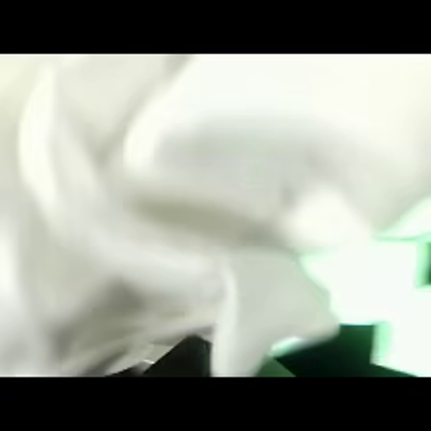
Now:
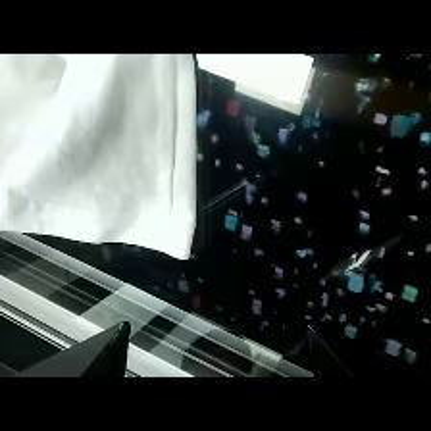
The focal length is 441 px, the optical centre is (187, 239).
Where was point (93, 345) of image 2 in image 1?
on the gripper
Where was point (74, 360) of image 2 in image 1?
on the gripper
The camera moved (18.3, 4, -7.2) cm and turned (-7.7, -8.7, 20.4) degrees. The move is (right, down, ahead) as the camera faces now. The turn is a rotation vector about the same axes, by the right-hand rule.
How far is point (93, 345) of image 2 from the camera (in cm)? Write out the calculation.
In image 1: it moves with the camera, so can't triangulate
Estimated depth ≈ 13.7 cm
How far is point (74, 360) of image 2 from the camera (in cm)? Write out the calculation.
In image 1: it moves with the camera, so can't triangulate
Estimated depth ≈ 12.3 cm
